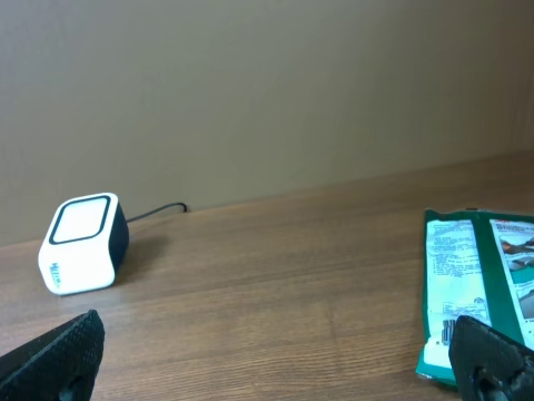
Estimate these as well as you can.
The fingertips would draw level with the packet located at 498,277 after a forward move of 21.1 centimeters.
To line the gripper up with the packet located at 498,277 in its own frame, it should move 21.1 centimeters to the right and 14.0 centimeters down.
